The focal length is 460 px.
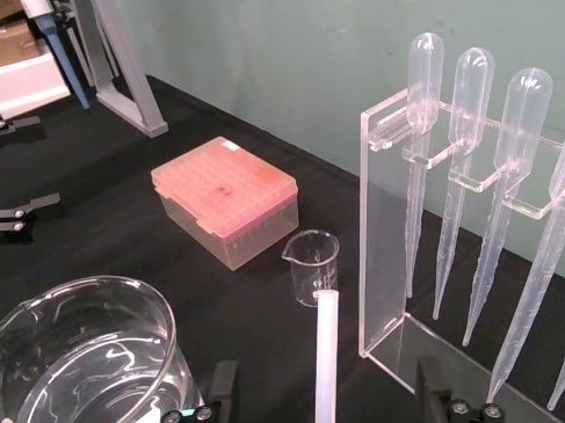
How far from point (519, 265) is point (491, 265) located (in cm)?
19.0

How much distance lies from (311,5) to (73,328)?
68.4cm

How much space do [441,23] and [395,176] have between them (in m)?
0.474

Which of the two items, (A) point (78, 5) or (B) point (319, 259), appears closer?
(B) point (319, 259)

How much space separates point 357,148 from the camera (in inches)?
34.05

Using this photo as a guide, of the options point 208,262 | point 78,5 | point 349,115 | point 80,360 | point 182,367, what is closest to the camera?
point 182,367

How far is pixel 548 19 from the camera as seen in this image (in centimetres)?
50.1

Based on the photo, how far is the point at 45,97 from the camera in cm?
152.9

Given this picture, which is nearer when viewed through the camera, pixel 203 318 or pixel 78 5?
pixel 203 318

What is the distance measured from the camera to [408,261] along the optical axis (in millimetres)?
258

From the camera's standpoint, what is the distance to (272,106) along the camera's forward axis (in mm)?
1013

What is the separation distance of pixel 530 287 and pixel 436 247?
0.208 metres

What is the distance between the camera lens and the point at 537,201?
163 mm

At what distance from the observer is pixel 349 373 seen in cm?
30.7

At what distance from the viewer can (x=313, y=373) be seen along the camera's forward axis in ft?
1.018

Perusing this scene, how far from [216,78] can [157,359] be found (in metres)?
0.984

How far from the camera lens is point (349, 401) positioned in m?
0.293

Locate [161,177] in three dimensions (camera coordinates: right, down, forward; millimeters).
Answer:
(-109, -30, 420)

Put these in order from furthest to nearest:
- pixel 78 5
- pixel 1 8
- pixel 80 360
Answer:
pixel 1 8, pixel 78 5, pixel 80 360

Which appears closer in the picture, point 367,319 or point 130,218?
point 367,319

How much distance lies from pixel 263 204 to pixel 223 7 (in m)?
0.731

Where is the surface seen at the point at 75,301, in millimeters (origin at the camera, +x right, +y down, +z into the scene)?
(-108, 48, 242)

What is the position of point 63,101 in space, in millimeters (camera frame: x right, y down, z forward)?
(-329, -166, 698)
